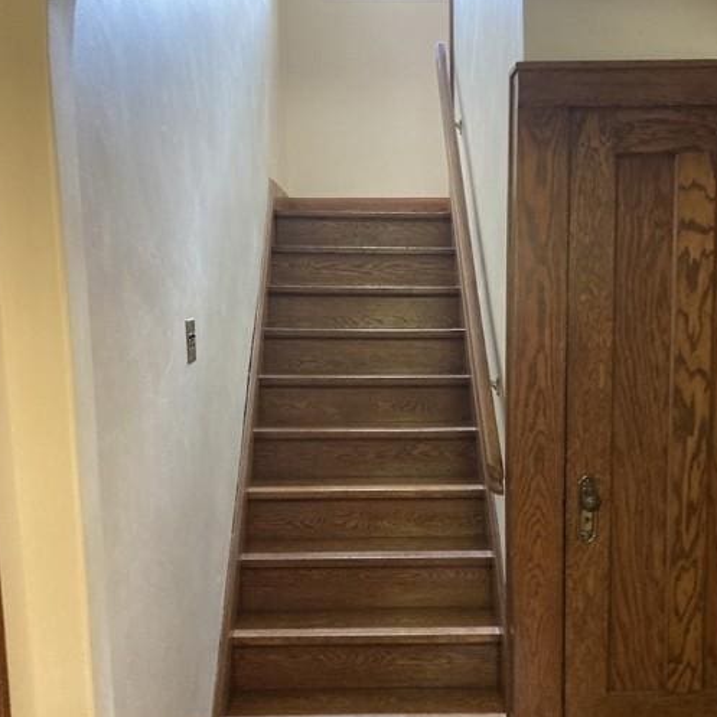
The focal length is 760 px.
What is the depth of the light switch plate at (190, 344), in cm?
200.2
